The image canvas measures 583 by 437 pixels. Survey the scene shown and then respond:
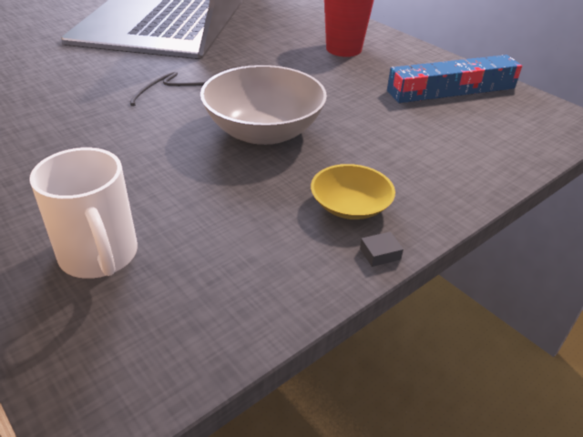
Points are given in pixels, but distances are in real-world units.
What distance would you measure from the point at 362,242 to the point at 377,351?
2.863 feet

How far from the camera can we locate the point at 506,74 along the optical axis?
788mm

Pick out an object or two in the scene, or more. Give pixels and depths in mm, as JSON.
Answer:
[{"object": "block", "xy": [381, 248], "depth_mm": 514}, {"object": "box", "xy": [453, 78], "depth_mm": 764}]

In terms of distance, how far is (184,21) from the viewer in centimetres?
93.9

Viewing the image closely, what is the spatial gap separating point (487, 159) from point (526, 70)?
544mm

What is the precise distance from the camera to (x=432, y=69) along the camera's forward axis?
2.511ft

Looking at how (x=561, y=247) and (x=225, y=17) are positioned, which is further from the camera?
(x=561, y=247)

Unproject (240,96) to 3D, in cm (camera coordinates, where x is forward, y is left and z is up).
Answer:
(72.0, 6.8, 16.2)

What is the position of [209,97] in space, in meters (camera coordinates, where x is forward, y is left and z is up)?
(0.679, 0.102, 0.151)

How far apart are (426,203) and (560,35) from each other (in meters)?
0.64

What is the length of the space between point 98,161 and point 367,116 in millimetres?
377

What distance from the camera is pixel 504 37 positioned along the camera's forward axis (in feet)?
3.63

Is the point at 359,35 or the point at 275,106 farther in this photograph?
the point at 359,35

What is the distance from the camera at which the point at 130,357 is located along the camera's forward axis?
0.43 m

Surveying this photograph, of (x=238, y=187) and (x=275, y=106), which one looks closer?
(x=238, y=187)

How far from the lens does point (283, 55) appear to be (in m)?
0.87

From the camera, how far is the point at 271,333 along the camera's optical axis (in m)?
0.45

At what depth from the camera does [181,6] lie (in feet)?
3.25
